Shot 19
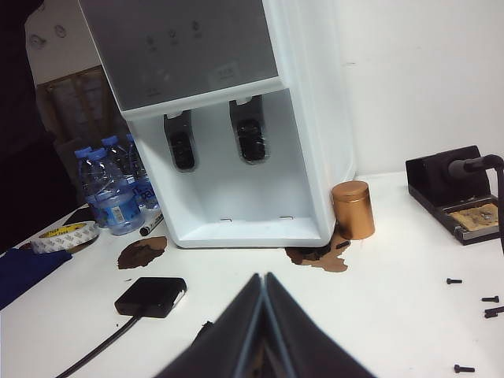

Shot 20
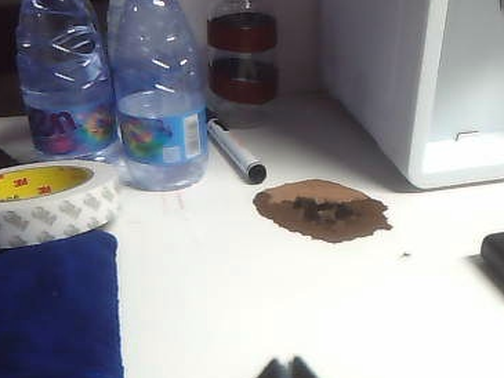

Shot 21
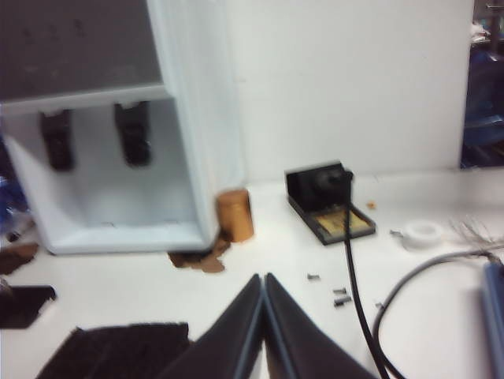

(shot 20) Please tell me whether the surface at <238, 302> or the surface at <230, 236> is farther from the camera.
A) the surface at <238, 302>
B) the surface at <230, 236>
B
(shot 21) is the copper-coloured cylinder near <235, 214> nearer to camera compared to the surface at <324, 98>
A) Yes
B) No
A
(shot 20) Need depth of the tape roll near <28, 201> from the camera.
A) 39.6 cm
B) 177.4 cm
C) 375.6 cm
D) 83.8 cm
A
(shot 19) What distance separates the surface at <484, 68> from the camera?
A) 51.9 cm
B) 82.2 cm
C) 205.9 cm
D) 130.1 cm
A
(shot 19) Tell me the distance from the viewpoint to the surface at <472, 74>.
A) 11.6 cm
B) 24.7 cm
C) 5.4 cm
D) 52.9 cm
D
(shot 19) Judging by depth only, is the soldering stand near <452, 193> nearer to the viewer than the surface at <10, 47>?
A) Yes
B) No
A
